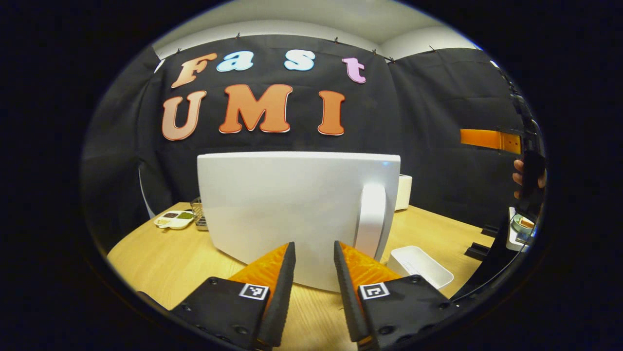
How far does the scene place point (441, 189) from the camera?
2.382ft

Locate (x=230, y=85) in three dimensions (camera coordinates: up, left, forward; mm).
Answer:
(565, 428, 613)

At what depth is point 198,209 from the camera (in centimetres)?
38.8

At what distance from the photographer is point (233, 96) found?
634 millimetres

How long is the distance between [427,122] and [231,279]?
1.17m

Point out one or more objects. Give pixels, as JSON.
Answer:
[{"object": "small sauce dish", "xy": [174, 219]}, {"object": "white tray", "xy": [421, 265]}, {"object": "wire basket", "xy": [196, 215]}]

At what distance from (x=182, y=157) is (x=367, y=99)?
1146 millimetres

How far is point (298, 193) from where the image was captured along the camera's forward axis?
170mm

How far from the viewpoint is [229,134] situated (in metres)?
0.68

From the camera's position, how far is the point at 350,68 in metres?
0.77

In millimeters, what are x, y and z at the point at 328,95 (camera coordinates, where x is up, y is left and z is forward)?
(527, -98, 759)

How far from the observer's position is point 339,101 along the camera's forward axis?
780 mm

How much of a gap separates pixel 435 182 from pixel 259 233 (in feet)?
3.25

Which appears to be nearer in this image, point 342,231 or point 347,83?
point 342,231

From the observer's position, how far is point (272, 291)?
0.214ft

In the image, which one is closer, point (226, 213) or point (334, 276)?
point (334, 276)

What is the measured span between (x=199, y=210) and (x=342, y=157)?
0.47m

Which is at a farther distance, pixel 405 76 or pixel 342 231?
pixel 405 76
